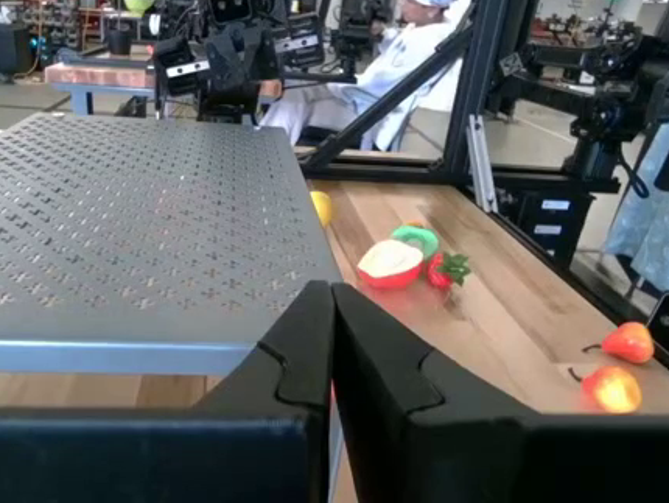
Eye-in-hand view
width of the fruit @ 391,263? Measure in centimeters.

Roughly 6.0 cm.

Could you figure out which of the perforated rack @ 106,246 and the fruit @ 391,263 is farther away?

The fruit is the more distant one.

